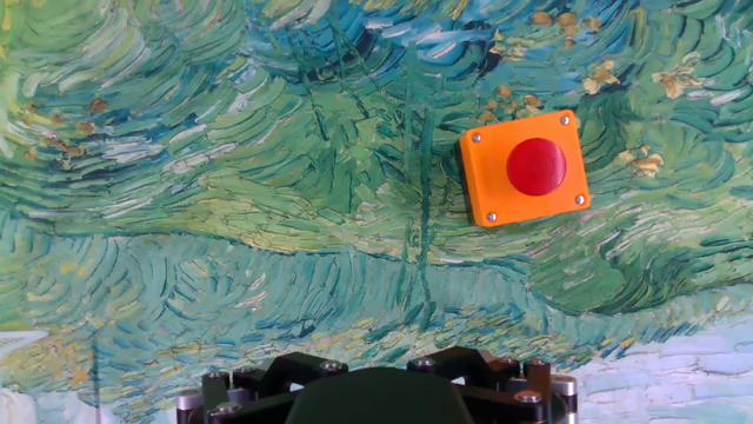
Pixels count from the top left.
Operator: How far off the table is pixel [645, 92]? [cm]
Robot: Approx. 0.0 centimetres.
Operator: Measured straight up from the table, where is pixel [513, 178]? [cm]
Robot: Approx. 8.2 centimetres.
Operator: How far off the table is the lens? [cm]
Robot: Approx. 44.1 centimetres.
